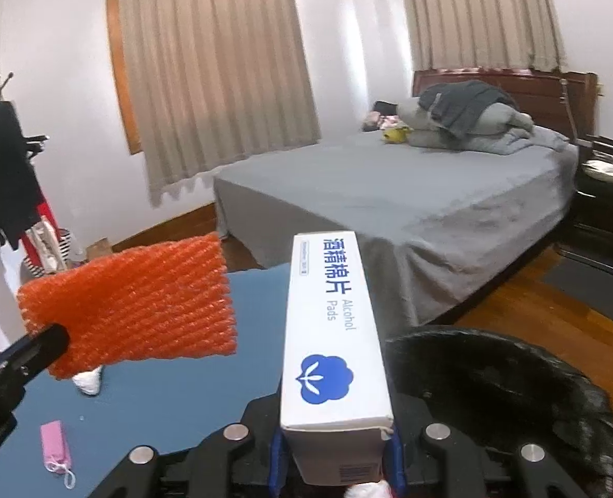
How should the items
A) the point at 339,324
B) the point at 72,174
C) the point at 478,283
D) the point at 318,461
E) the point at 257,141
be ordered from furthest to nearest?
the point at 257,141, the point at 72,174, the point at 478,283, the point at 339,324, the point at 318,461

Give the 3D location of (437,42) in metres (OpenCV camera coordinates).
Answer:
(1.113, -1.942, 2.299)

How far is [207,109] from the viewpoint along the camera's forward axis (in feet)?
7.711

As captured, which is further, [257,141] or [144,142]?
[257,141]

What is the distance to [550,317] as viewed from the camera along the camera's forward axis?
3.088 feet

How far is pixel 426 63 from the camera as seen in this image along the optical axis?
2.510 meters

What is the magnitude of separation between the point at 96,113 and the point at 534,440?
2864 mm

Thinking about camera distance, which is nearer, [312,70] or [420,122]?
[420,122]

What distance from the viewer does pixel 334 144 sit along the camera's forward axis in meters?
2.251

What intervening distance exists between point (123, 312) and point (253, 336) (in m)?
0.290

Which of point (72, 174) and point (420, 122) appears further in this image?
point (72, 174)

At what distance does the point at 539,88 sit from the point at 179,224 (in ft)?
10.025

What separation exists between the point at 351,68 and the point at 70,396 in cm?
341.0

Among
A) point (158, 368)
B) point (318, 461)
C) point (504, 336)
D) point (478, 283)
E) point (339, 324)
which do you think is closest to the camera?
point (318, 461)

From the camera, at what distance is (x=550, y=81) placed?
158.0 cm

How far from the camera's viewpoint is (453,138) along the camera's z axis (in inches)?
60.73

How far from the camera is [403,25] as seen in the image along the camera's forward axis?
261.5 cm

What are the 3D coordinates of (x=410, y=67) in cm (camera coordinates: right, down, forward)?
(99.8, -190.1, 278.6)

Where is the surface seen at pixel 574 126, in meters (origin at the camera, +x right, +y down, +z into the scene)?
(1.222, -0.638, 1.029)

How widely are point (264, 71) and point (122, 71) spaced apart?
3.945 feet

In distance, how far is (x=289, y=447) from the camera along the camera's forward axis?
8.0 cm

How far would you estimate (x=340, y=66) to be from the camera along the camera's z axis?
286.5 centimetres

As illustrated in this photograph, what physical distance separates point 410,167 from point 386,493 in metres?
1.274
